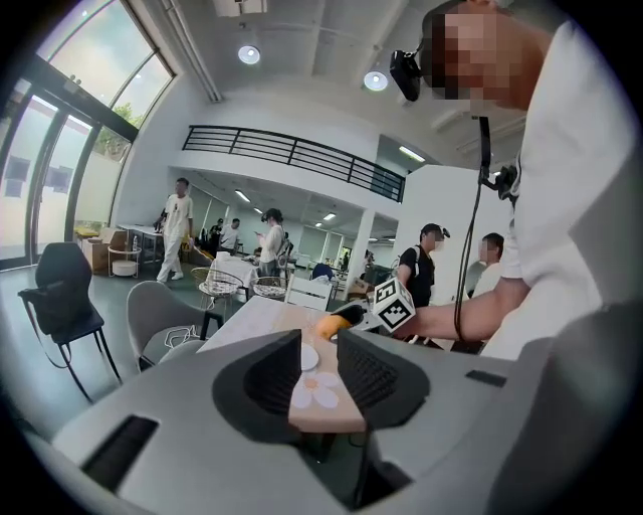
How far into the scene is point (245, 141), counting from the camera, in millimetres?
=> Depth: 3054 mm.
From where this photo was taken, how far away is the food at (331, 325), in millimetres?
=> The food at (331, 325) sits about 332 mm away.
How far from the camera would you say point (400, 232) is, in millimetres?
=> Roughly 3602 mm.
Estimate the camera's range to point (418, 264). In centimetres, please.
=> The depth is 122.2 cm.
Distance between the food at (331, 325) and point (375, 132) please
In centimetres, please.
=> Around 526.3 cm.
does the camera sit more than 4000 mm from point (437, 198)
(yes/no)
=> No.
